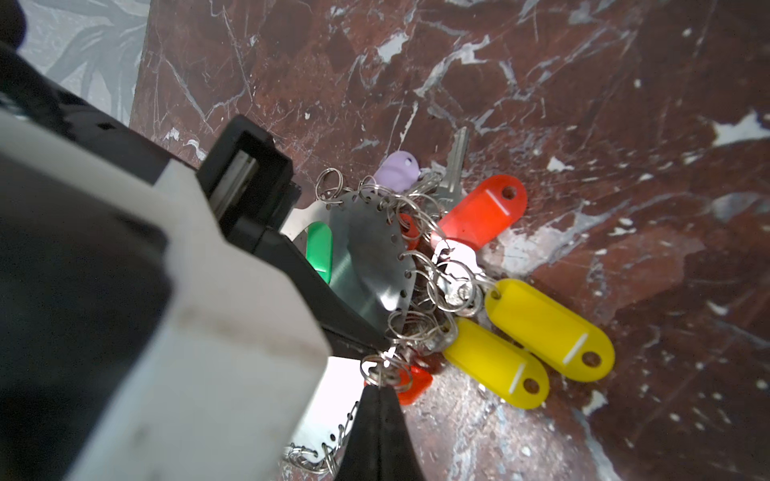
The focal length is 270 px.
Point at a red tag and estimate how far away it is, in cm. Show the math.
Pixel: (493, 206)
Edge pixels: (470, 192), (501, 232)
Apparent size = √((501 - 470)² + (232 - 192)²) = 51 px
Actual size ≈ 2.2 cm
Depth = focal length × actual size / apparent size = 270 × 2.2 / 51 = 11.6 cm
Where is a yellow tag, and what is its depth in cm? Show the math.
Pixel: (570, 344)
Edge pixels: (534, 353), (565, 307)
Apparent size = √((565 - 534)² + (353 - 307)²) = 55 px
Actual size ≈ 2.1 cm
Depth = focal length × actual size / apparent size = 270 × 2.1 / 55 = 10.3 cm
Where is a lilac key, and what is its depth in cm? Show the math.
Pixel: (397, 174)
Edge pixels: (387, 187), (412, 155)
Apparent size = √((412 - 387)² + (187 - 155)²) = 41 px
Actual size ≈ 2.2 cm
Depth = focal length × actual size / apparent size = 270 × 2.2 / 41 = 14.5 cm
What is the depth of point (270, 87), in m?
0.241
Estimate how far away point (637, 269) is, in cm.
10.0
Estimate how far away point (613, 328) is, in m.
0.103
